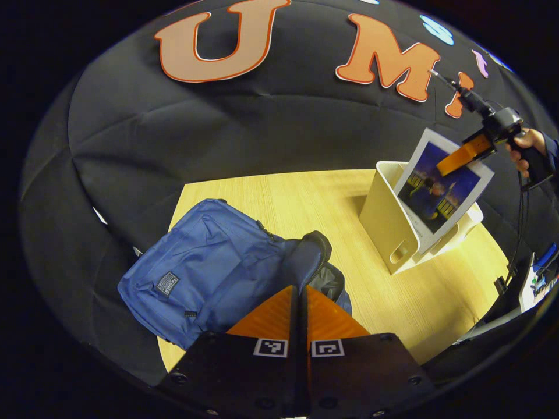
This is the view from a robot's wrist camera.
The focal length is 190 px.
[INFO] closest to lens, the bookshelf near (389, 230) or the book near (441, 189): The book.
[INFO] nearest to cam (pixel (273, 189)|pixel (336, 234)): Pixel (336, 234).
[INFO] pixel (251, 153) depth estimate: 58 cm.
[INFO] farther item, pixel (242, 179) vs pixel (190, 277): Pixel (242, 179).
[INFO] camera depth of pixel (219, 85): 35 cm.
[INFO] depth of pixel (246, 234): 35 cm.
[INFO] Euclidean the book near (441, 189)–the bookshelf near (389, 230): 16 cm.
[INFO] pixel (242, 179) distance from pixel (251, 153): 13 cm.
